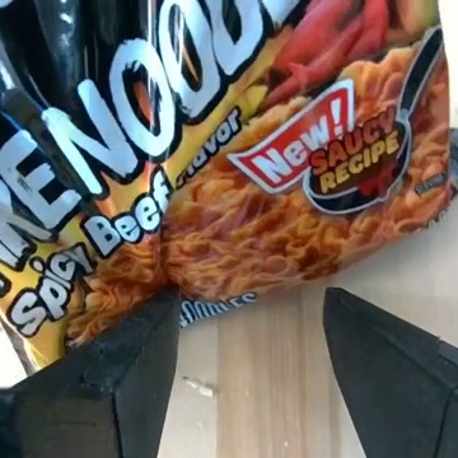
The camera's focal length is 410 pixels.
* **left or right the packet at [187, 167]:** left
